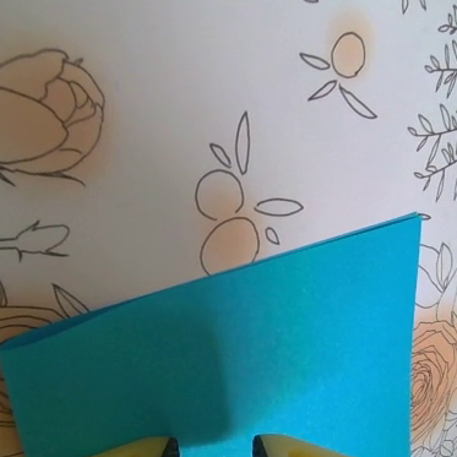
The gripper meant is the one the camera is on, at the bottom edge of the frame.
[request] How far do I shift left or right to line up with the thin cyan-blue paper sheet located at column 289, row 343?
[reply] Right: 1.6 cm.
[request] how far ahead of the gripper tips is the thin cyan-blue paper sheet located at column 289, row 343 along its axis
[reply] 1.5 cm.
